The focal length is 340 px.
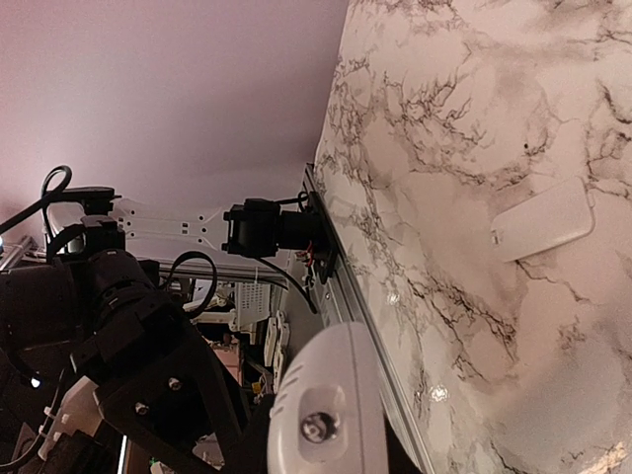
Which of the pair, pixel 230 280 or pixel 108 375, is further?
pixel 230 280

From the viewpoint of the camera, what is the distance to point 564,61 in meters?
0.121

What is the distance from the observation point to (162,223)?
0.472m

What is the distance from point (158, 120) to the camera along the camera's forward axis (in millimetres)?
623

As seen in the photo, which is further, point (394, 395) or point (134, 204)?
point (134, 204)

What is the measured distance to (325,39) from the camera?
0.573 meters

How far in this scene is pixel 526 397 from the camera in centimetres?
13.3

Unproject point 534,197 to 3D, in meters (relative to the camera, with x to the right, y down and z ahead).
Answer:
(0.114, -0.019, 0.144)

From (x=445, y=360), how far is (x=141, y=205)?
44.5cm

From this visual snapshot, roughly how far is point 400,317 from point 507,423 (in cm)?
14.3

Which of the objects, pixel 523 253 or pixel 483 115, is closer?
pixel 523 253

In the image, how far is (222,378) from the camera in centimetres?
14.5

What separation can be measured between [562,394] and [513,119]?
0.146 meters

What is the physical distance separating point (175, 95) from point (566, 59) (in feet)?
2.124

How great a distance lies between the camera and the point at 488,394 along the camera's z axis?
161 mm

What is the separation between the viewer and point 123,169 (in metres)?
0.668

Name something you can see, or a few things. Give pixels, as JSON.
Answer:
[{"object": "rounded white shell", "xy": [332, 405]}]

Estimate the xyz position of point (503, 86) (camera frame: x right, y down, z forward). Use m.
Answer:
(0.118, -0.089, 0.169)
